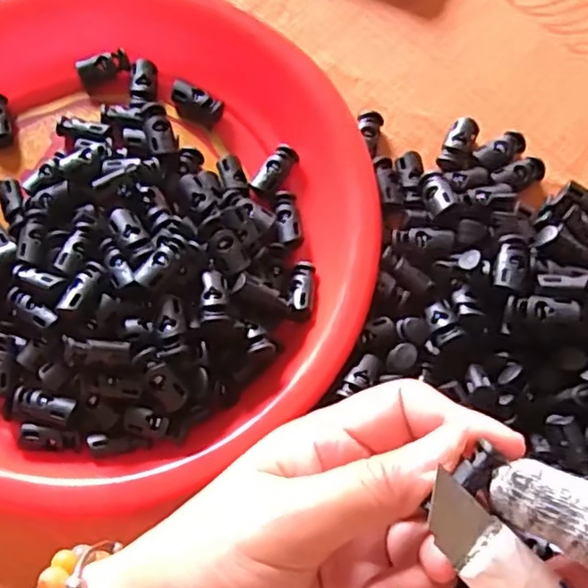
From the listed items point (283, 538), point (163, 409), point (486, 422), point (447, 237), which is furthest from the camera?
point (447, 237)

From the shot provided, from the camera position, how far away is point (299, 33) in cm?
36.3

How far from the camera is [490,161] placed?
0.332 m

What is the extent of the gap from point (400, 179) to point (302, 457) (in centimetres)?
17.7

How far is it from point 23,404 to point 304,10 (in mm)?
261

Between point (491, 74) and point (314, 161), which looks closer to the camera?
point (314, 161)

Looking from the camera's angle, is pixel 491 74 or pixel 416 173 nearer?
pixel 416 173

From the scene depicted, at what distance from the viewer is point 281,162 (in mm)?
319

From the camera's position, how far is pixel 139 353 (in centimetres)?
25.2

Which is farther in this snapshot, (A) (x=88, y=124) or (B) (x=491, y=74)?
(B) (x=491, y=74)

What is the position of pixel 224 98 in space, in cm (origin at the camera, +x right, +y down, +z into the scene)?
(-3.8, -9.9, 33.7)

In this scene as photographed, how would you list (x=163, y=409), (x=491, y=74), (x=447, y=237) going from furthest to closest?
1. (x=491, y=74)
2. (x=447, y=237)
3. (x=163, y=409)

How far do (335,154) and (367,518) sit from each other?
0.192 metres

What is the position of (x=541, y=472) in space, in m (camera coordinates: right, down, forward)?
(0.065, 0.049, 0.172)

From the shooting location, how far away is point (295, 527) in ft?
0.552

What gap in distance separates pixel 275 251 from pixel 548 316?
0.122 metres

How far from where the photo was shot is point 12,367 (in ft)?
0.858

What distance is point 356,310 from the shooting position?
0.282 m

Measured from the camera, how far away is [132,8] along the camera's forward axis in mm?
328

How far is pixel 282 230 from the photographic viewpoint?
1.009 ft

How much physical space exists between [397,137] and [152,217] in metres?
0.136

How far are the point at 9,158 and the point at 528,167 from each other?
0.260 metres

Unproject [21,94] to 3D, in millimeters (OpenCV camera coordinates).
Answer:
(-143, -103, 328)
